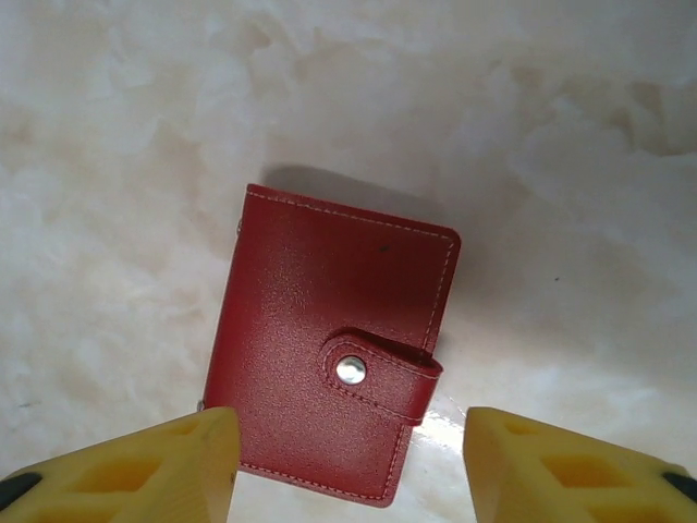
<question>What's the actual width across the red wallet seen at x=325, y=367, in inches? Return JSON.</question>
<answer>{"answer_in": 3.1}</answer>
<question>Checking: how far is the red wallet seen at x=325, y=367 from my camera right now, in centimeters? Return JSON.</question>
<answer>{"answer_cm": 14.5}</answer>
